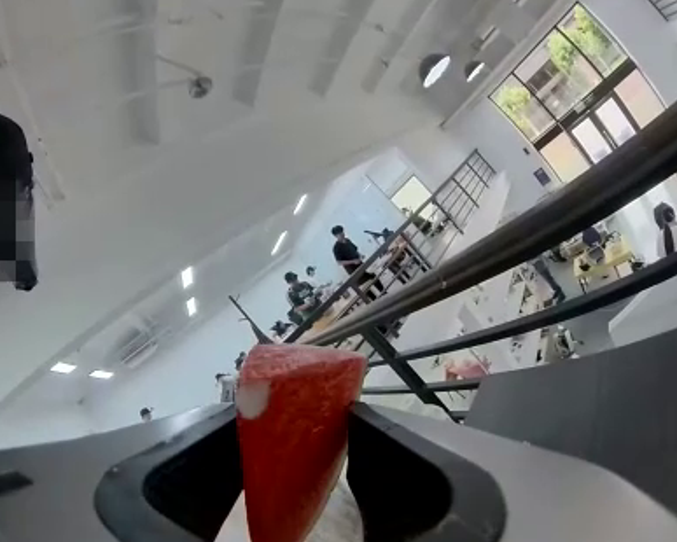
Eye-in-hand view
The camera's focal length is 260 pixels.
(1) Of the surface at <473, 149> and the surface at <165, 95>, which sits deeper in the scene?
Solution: the surface at <473, 149>
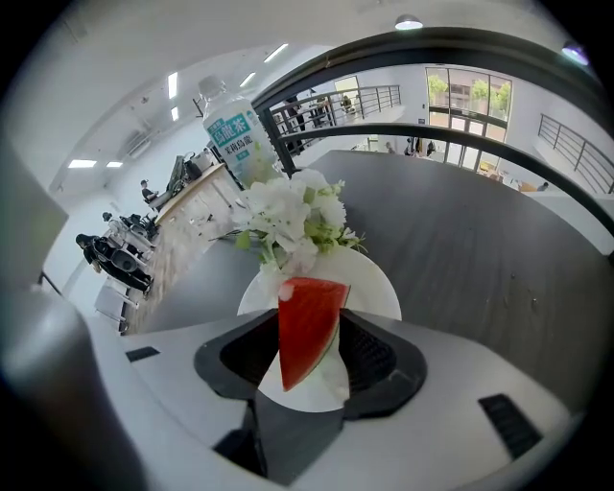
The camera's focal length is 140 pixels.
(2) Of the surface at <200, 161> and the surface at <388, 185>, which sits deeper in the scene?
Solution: the surface at <200, 161>
